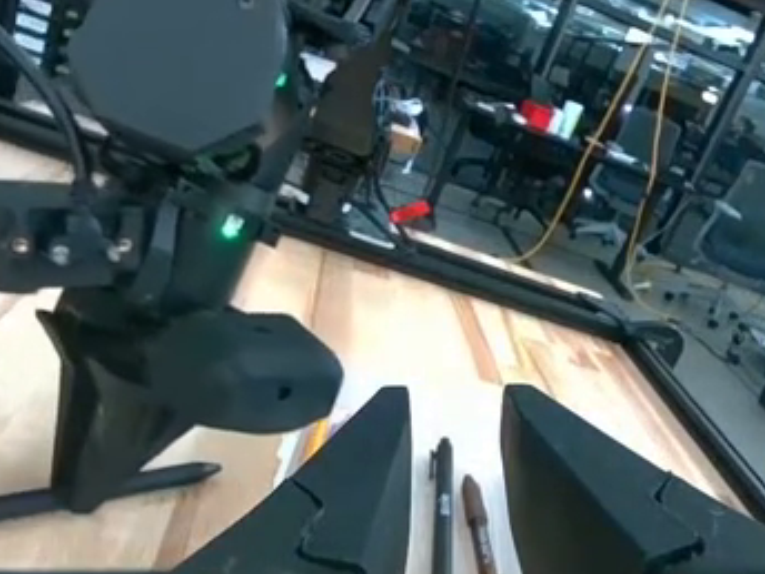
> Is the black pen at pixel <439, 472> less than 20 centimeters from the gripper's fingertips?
no
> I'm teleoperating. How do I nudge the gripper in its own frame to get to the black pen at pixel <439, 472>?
right by 1.0 centimeters, down by 19.6 centimeters and forward by 27.8 centimeters
